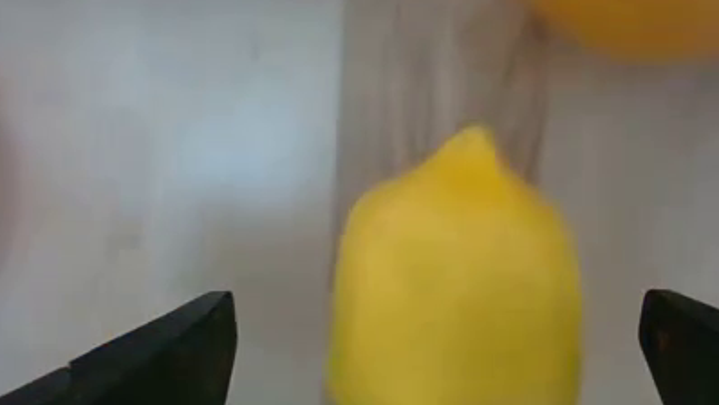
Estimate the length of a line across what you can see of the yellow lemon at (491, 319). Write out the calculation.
Actual size: about 4.8 cm
Opposite edges: (335, 319), (578, 319)
Size in pixels = 578 - 335 = 243 px
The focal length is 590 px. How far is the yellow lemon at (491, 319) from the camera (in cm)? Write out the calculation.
Depth = focal length * actual size / size in pixels = 590 * 4.8 / 243 = 11.7 cm
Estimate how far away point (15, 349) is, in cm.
14.0
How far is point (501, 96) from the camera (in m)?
0.129
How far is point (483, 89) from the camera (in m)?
0.129
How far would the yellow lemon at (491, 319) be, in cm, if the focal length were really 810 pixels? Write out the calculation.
Depth = focal length * actual size / size in pixels = 810 * 4.8 / 243 = 16.0 cm
